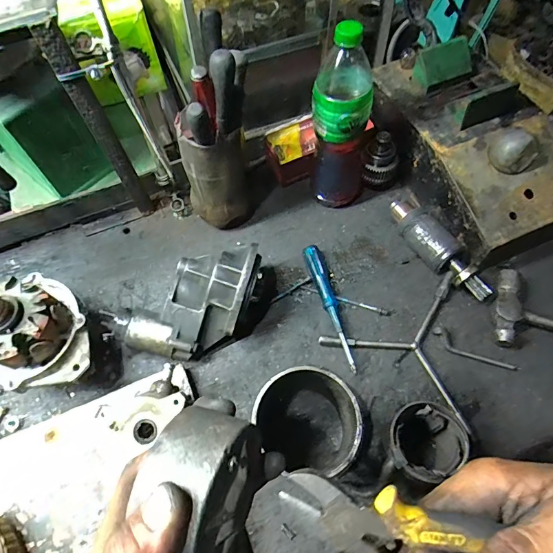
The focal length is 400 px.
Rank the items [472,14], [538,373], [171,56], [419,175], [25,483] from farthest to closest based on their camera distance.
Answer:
[472,14] → [171,56] → [419,175] → [538,373] → [25,483]

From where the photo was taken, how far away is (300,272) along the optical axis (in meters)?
0.613

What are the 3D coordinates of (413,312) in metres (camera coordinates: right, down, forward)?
(0.195, 0.051, 0.568)

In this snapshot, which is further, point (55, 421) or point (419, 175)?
point (419, 175)

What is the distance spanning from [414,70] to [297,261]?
349mm

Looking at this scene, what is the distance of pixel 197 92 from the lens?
44.5 centimetres

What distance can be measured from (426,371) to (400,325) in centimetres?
7.0

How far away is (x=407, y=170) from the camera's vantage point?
0.654m

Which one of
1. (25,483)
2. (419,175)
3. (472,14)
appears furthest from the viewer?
(472,14)

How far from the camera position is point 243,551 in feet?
0.770

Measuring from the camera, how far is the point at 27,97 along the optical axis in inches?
23.42

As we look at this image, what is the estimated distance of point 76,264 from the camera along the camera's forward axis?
64.0 cm

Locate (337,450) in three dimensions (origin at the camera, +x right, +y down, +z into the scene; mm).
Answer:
(76, 218, 498)

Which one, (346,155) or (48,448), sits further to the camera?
(346,155)

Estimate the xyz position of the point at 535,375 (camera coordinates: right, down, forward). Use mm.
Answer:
(346, 132, 532)

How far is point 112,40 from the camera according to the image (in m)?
0.429

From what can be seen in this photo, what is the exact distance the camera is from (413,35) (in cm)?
65.4

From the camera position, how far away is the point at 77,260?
64.6 centimetres

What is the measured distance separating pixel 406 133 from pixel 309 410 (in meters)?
0.435

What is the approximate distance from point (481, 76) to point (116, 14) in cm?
66.4

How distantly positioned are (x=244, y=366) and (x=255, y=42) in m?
0.485

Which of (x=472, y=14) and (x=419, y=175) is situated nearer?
(x=419, y=175)

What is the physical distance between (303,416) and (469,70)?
22.80 inches
